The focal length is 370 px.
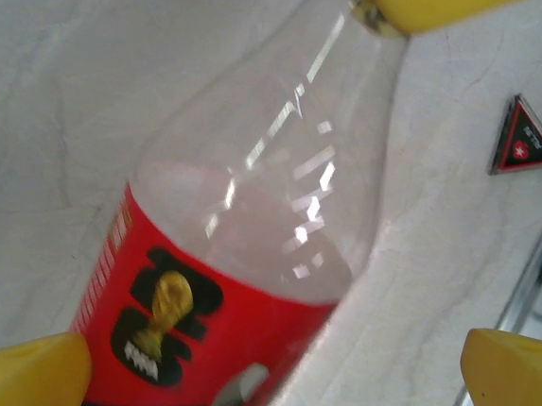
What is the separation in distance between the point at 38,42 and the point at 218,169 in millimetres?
130

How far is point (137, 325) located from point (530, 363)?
0.260 feet

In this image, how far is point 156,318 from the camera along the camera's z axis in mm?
78

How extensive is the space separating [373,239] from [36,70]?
9.40 inches

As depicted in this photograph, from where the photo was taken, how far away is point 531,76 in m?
0.307

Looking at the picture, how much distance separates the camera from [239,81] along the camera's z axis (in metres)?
0.248

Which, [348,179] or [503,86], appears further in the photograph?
[503,86]

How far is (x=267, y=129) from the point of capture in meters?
0.250

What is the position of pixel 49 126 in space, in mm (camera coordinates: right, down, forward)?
(-131, -45, 219)

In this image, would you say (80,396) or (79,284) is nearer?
(80,396)

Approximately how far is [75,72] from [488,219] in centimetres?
30.7

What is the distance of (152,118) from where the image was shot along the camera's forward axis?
0.233 meters

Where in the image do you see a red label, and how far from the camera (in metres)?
[193,342], 0.077 metres

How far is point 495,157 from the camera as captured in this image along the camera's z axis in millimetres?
290

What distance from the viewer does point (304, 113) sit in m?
0.257

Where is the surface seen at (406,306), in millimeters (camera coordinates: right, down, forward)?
(96, 74, 262)

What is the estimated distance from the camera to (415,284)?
0.265 metres

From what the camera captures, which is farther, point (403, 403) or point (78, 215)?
point (403, 403)
